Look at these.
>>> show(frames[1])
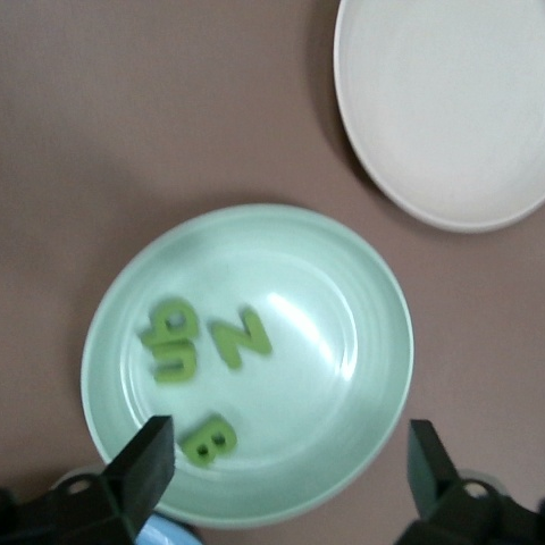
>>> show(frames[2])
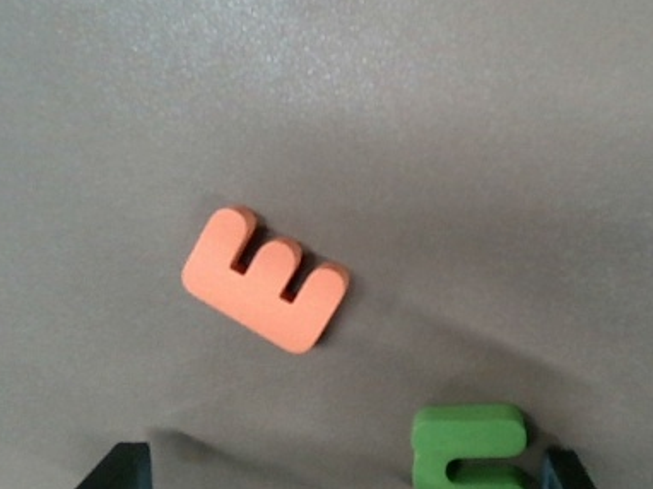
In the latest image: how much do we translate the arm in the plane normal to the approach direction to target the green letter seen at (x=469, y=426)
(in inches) right 1.1; up 0.9
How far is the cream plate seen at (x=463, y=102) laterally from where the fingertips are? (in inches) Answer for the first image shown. right 4.3
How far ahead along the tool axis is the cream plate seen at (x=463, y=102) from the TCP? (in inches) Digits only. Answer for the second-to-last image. 5.8
